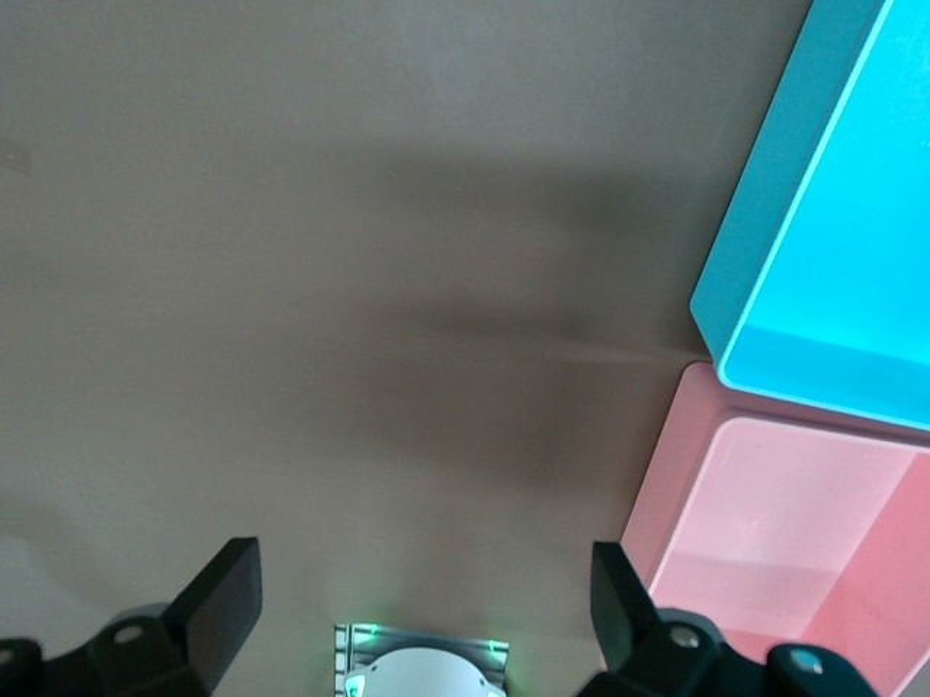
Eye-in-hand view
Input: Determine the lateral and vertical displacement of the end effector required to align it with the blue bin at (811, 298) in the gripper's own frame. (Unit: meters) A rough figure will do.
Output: right: 0.27 meters and up: 0.07 meters
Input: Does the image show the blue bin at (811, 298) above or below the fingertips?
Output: above
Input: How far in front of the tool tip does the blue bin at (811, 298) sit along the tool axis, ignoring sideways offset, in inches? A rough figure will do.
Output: 10 inches
